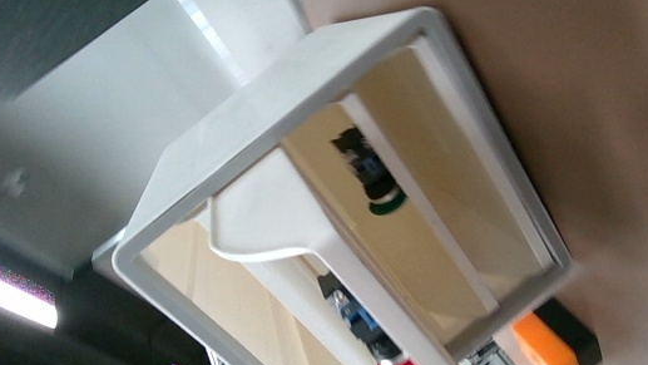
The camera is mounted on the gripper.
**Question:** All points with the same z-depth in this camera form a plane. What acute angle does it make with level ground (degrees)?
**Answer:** approx. 89 deg

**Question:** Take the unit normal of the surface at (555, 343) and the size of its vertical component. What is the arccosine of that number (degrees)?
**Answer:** approx. 89 deg

